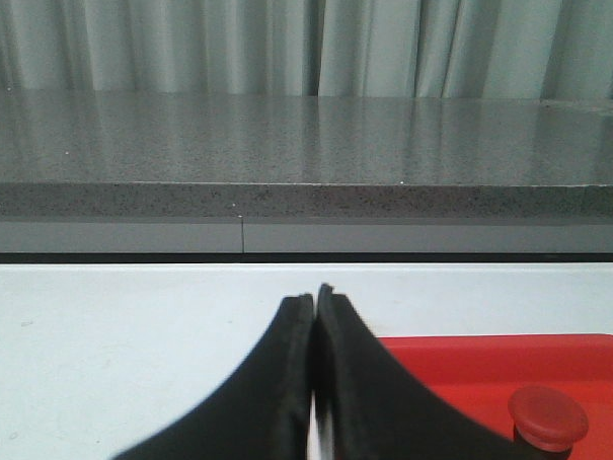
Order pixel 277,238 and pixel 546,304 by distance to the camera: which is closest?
Pixel 546,304.

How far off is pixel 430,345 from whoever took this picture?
0.387 m.

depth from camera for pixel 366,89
1.117 m.

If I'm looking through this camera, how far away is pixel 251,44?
1.077 m.

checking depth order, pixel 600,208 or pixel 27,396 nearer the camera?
Pixel 27,396.

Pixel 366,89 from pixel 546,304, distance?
0.742 m.

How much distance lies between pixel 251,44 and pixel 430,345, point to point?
0.875 m.

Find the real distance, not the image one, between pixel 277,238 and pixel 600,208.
0.361 m.

